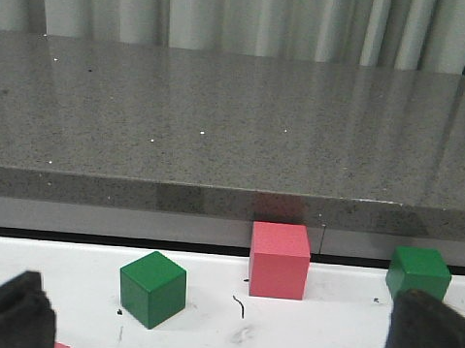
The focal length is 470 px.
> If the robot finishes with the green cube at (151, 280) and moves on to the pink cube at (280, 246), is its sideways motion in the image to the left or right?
Right.
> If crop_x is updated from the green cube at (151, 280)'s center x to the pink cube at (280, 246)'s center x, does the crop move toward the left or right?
Right.
